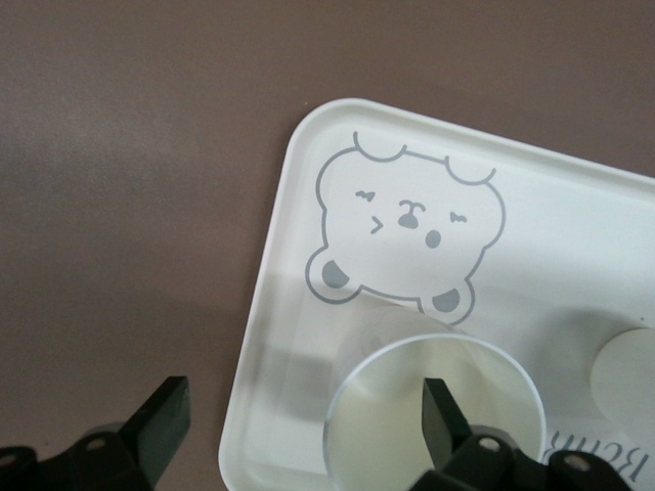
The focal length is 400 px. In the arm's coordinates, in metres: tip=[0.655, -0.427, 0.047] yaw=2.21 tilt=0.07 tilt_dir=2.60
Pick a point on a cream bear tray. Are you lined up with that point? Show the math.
Cream bear tray: pixel (522, 244)
Going straight down, the gripper lands at: (305, 360)
Offset right in the image ≈ 0.119 m
Offset up in the image ≈ 0.060 m
Image right, in the arm's axes = (cos(yaw), sin(yaw)) = (cos(2.21), sin(2.21)) = (-0.597, 0.803)
Image up, in the arm's axes = (-sin(yaw), cos(yaw)) = (-0.803, -0.597)
Move = offset right · image right + offset up · image up = 0.119 · (-0.597, 0.803) + 0.060 · (-0.803, -0.597) = (-0.119, 0.060) m
New position = tip + move = (0.655, -0.427) + (-0.119, 0.060) = (0.536, -0.367) m
Length of the move = √((-0.119)² + 0.060²) = 0.133 m
Lined up (within 0.02 m)? 0.133 ≥ 0.02, so no
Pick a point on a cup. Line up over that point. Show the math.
Cup: pixel (374, 444)
Going straight down, the gripper lands at: (305, 360)
Offset right in the image ≈ 0.032 m
Offset up in the image ≈ -0.031 m
Image right, in the arm's axes = (cos(yaw), sin(yaw)) = (cos(2.21), sin(2.21)) = (-0.597, 0.803)
Image up, in the arm's axes = (-sin(yaw), cos(yaw)) = (-0.803, -0.597)
Move = offset right · image right + offset up · image up = 0.032 · (-0.597, 0.803) + (-0.031) · (-0.803, -0.597) = (0.006, 0.044) m
New position = tip + move = (0.655, -0.427) + (0.006, 0.044) = (0.661, -0.383) m
Length of the move = √(0.006² + 0.044²) = 0.044 m
Lined up already (within 0.02 m)? 0.044 ≥ 0.02, so no
